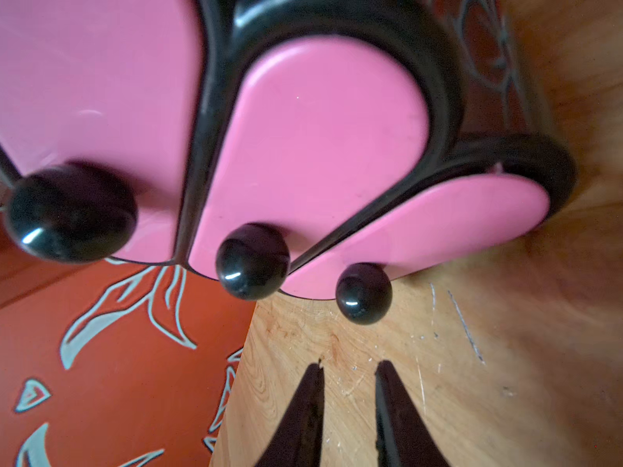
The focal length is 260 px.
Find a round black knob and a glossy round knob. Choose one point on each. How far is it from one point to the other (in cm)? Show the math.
Round black knob: at (72, 213), depth ≈ 7.5 cm
Glossy round knob: at (254, 251), depth ≈ 9.8 cm
Difference across the image ≈ 4.6 cm
Depth difference = 9.8 − 7.5 = 2.3 cm
Total distance = √(difference across the image² + depth difference²) = √(4.6² + 2.3²) = 5.1 cm
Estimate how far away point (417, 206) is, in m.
0.09
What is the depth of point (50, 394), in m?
0.39
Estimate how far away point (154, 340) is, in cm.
44.6
